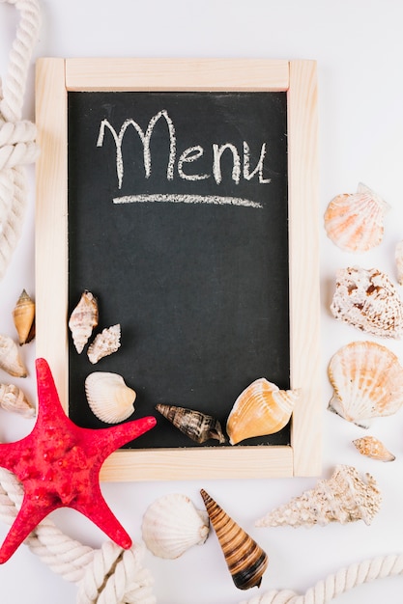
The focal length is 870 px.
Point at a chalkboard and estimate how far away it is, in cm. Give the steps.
Position in the image: (185, 254)
Opposite edges: (158, 66), (216, 474)
Size in the image = √((216 - 158)² + (474 - 66)²) = 412 px
Real size ≈ 29.5 cm
Distance from the camera = focal length × real size / size in the image = 870 × 29.5 / 412 = 62.3 cm
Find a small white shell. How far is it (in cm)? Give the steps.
Position in the image: (174, 526)
Opposite edges: (143, 536), (207, 514)
Size in the image = √((207 - 143)² + (536 - 514)²) = 68 px
Real size ≈ 4.8 cm
Distance from the camera = focal length × real size / size in the image = 870 × 4.8 / 68 = 61.4 cm
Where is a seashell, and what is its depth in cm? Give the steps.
Position in the image: (330, 502)
Opposite edges: (255, 523), (378, 489)
Size in the image = √((378 - 255)² + (523 - 489)²) = 128 px
Real size ≈ 9.0 cm
Distance from the camera = focal length × real size / size in the image = 870 × 9.0 / 128 = 61.2 cm
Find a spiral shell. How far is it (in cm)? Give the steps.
Position in the image: (237, 547)
Opposite edges: (203, 489), (258, 586)
Size in the image = √((258 - 203)² + (586 - 489)²) = 112 px
Real size ≈ 7.8 cm
Distance from the camera = focal length × real size / size in the image = 870 × 7.8 / 112 = 60.6 cm
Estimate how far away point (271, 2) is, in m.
0.632
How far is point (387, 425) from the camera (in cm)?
64.1
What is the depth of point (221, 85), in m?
0.619
